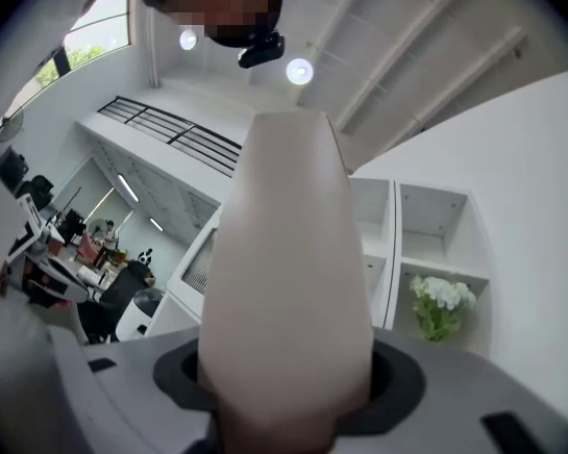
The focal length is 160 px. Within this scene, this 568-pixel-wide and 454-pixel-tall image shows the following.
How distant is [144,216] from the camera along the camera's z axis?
192.40 inches

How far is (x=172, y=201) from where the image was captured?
3.045m

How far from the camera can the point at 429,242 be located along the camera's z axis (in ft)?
1.740

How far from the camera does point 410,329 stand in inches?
11.07

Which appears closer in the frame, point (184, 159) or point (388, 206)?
point (388, 206)

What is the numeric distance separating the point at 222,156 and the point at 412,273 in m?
3.091

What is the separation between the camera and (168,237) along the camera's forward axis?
499.2 cm

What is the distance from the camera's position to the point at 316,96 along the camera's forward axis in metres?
3.880

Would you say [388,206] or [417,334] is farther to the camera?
[388,206]

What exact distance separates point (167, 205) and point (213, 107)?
2.580 metres

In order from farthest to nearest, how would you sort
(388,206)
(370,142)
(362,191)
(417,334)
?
(370,142)
(362,191)
(388,206)
(417,334)

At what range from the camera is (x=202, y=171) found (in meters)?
2.222

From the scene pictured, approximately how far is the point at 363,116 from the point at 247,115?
10.873 feet

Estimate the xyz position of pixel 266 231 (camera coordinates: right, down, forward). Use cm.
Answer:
(-0.9, 0.2, 8.4)

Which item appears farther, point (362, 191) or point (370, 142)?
point (370, 142)

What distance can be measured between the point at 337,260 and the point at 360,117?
5617 mm

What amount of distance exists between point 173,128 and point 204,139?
0.795 meters

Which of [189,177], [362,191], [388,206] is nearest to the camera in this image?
[388,206]

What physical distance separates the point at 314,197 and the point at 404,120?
5.854 meters

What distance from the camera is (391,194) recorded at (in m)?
0.458

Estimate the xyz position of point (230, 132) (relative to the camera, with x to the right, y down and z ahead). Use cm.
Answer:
(-110.6, -198.7, 299.5)

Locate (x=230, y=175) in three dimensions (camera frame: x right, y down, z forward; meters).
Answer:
(-0.910, -0.896, 2.601)

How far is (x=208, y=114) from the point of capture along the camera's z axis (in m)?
3.007
